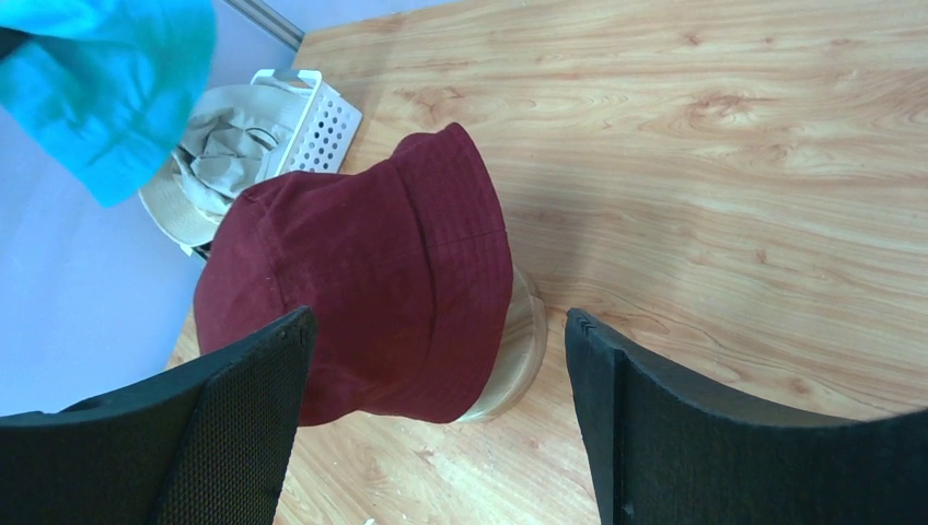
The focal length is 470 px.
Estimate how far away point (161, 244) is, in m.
0.788
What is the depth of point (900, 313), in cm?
25.9
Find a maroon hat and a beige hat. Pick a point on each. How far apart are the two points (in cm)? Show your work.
Maroon hat: at (375, 246), depth ~ 24.7 cm
Beige hat: at (246, 117), depth ~ 68.6 cm
Gap across the image ~ 33.6 cm
Depth gap = 68.6 - 24.7 = 43.9 cm
Total distance = sqrt(gap across the image**2 + depth gap**2) = sqrt(33.6**2 + 43.9**2) = 55.3 cm
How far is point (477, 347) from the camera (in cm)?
29.7
